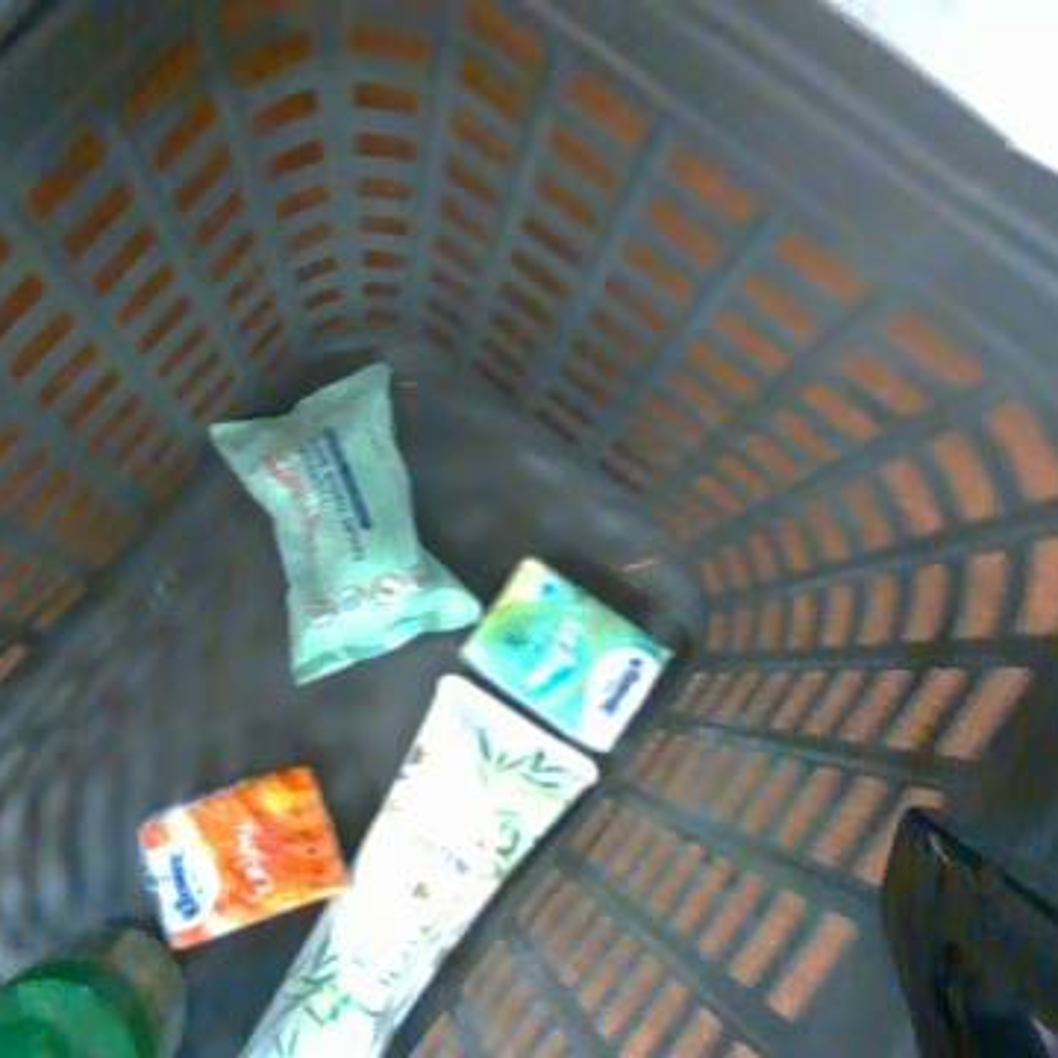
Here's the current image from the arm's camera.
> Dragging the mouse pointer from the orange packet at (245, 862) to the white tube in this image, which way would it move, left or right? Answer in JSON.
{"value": "right"}
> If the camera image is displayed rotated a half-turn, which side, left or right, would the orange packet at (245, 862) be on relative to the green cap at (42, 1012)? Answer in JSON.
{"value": "left"}
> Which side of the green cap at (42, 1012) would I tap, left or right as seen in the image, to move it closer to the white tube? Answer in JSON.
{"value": "left"}
